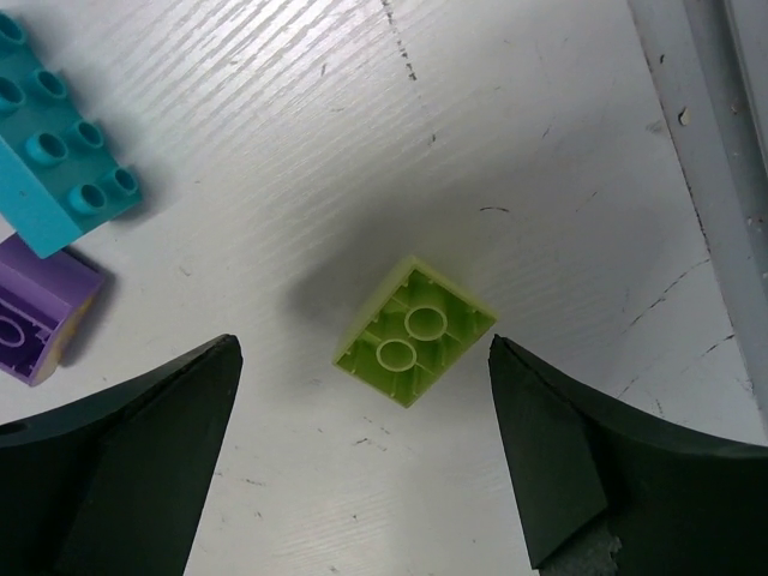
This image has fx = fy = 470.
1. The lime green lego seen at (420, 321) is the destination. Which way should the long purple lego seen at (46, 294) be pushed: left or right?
right
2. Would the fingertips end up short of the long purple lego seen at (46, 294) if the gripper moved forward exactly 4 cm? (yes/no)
no
